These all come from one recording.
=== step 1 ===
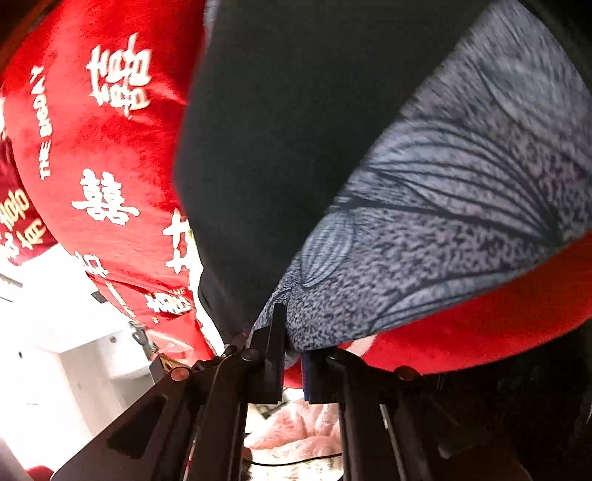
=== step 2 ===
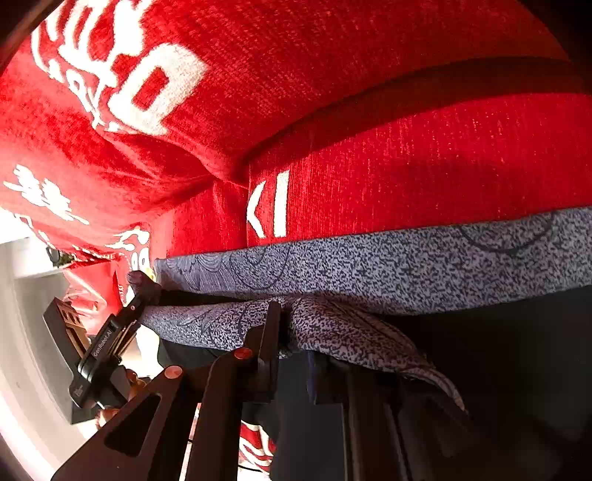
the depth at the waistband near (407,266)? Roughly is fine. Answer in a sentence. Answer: Its depth is about 9 cm.
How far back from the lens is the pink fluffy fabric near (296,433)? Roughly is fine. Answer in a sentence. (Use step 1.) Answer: I'd estimate 54 cm.
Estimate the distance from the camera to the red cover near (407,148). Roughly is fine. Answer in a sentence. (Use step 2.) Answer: I'd say 10 cm.
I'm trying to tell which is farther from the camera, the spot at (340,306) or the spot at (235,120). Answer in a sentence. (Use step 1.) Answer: It would be the spot at (235,120).
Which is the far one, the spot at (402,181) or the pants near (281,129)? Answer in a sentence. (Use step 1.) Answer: That's the pants near (281,129).
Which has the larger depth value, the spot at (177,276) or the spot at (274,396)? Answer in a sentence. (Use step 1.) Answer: The spot at (177,276) lies farther out.
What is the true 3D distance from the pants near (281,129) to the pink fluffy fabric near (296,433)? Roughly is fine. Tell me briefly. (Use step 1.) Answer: approx 77 cm
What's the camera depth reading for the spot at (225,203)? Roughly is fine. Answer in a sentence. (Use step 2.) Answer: The depth is 20 cm.
